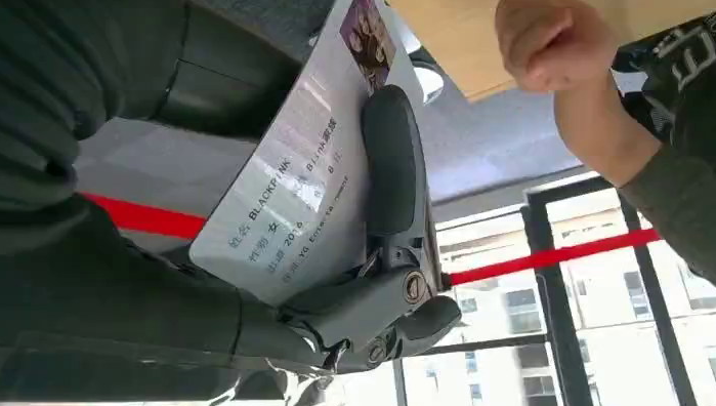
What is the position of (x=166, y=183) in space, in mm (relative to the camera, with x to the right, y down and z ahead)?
(-1133, -120, 2695)

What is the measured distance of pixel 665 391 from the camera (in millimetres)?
2609

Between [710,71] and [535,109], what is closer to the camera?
[710,71]

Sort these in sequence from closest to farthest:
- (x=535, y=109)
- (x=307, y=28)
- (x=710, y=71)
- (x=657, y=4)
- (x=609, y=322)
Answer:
(x=657, y=4), (x=710, y=71), (x=307, y=28), (x=535, y=109), (x=609, y=322)

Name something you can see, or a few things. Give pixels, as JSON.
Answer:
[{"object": "white printed card", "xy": [298, 178]}]

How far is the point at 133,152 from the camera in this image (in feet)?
7.56

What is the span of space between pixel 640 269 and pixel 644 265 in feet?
0.12

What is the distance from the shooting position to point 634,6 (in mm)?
456

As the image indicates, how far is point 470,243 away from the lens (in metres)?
3.50

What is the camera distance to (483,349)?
3.20 m

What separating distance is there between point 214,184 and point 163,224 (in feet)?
6.78

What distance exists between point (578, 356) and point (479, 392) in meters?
0.74

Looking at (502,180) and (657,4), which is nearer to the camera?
(657,4)

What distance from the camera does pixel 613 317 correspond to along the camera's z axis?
2.85m

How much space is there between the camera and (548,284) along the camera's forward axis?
3.00 metres

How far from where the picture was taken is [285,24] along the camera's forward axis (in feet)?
4.86

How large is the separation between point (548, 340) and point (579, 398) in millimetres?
386

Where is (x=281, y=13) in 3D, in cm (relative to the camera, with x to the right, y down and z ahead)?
(-24.7, -61.3, 143.4)
